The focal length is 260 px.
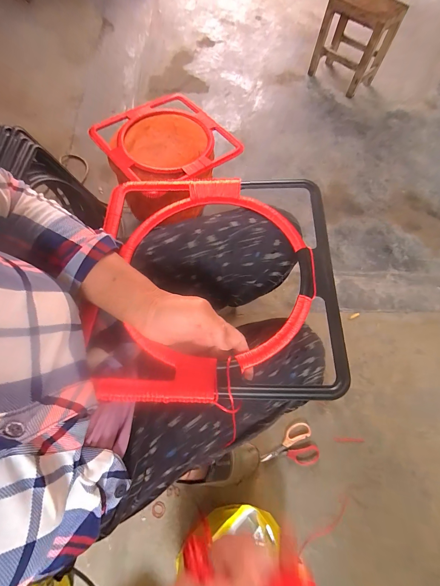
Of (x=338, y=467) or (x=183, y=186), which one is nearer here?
(x=183, y=186)

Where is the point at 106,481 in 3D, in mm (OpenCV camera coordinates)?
(-118, 196, 267)

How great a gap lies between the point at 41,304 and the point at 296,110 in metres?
1.169

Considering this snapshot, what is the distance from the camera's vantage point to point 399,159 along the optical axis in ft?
3.490

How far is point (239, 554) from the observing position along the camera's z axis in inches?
10.01

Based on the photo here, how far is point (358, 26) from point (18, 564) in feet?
5.725

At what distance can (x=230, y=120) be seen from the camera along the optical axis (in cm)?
119.1

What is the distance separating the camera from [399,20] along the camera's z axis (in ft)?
3.324

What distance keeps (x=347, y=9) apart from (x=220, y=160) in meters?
0.974

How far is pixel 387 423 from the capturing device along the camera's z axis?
685 mm

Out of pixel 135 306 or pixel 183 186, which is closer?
pixel 135 306

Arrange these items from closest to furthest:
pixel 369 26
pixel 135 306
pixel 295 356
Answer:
pixel 135 306
pixel 295 356
pixel 369 26

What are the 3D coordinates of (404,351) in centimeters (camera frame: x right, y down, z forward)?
(54.3, 17.4, 75.3)

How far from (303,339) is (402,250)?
81.1 cm

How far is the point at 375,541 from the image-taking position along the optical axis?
601 millimetres

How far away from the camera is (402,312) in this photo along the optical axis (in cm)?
80.1

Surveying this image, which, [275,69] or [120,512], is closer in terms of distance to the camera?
[120,512]

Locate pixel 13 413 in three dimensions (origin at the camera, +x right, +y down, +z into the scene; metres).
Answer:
(-0.152, 0.089, 0.189)

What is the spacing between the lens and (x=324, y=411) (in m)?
0.695

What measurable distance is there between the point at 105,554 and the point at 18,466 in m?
0.619

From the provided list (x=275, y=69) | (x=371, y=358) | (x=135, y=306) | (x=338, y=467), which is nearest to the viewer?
(x=135, y=306)

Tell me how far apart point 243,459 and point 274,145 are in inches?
46.01

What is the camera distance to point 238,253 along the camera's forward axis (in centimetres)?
37.5
